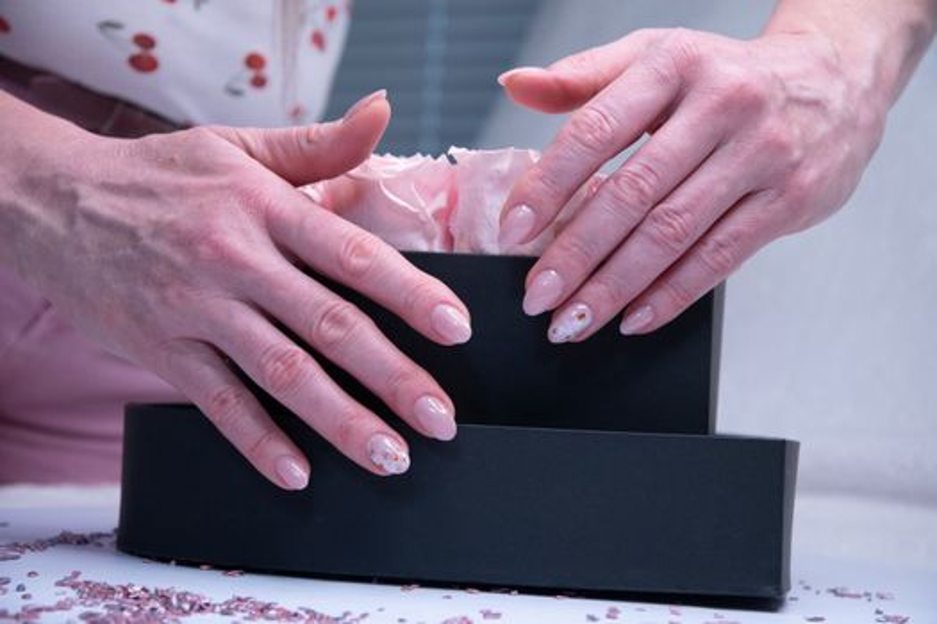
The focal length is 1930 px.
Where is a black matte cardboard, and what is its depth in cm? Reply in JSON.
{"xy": [472, 509], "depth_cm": 75.7}
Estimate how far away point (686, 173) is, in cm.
79.3
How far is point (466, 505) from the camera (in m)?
0.76
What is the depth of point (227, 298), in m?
0.77
